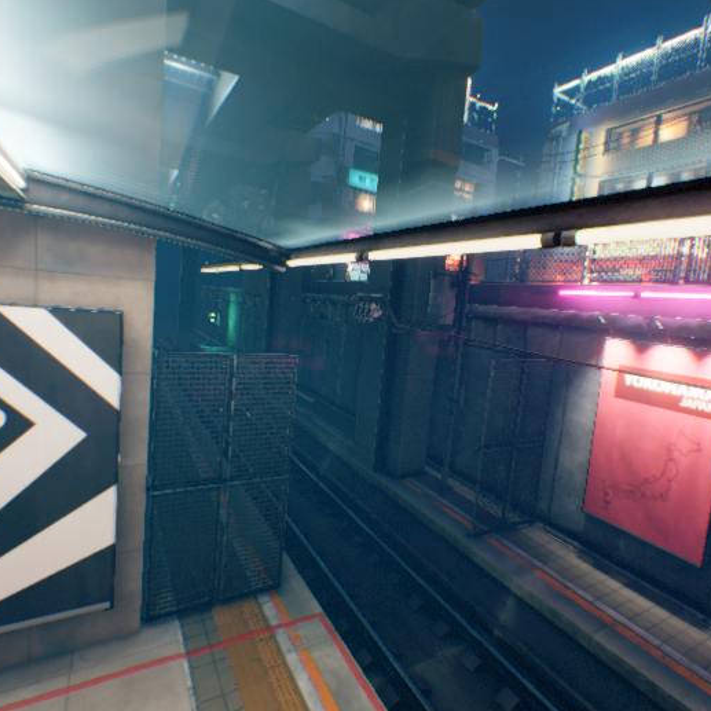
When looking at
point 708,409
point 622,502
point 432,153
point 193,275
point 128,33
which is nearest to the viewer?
point 128,33

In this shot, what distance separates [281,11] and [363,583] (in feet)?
48.3

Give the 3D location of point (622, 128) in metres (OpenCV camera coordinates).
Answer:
(15.55, -13.21, 24.60)

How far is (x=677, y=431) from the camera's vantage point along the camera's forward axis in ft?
29.5

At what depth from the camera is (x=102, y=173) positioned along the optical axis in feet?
21.7

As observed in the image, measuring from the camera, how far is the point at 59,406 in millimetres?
6083

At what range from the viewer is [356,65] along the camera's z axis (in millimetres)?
13076

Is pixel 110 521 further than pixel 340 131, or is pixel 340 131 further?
pixel 340 131

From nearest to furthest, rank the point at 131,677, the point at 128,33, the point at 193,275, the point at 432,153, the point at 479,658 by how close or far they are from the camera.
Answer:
the point at 128,33
the point at 131,677
the point at 479,658
the point at 432,153
the point at 193,275

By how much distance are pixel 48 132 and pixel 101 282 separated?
2106 mm

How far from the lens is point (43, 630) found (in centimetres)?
719

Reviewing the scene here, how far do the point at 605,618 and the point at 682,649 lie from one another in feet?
4.33

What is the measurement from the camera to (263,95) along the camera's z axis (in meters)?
17.7

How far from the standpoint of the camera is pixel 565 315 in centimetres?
1187

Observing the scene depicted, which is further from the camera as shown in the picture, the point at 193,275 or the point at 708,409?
the point at 193,275

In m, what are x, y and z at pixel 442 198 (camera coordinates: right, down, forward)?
(2.97, -5.33, 14.70)

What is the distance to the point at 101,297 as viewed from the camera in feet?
22.5

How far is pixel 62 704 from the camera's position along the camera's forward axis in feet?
21.2

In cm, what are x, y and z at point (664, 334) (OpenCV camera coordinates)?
(658, -44, 901)

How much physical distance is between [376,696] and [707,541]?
23.2ft

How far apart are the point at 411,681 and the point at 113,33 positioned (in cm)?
1172

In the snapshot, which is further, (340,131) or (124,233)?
(340,131)

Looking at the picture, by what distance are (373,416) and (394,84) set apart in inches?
440
